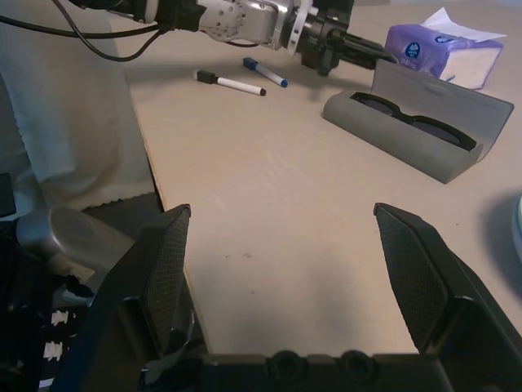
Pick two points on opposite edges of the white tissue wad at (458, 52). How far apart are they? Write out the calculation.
True size ≈ 14.5 cm
Opposite edges: (398, 25), (492, 67)
Apparent size = √((492 - 398)² + (67 - 25)²) = 103 px
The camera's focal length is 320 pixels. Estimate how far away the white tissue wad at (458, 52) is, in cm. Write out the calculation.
Depth = focal length · true size / apparent size = 320 · 14.5 / 103 = 45.0 cm
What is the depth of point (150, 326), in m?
0.082
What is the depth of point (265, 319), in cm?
20.0
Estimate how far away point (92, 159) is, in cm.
128.2
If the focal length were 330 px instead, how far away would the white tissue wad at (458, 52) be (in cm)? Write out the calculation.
Depth = focal length · true size / apparent size = 330 · 14.5 / 103 = 46.5 cm
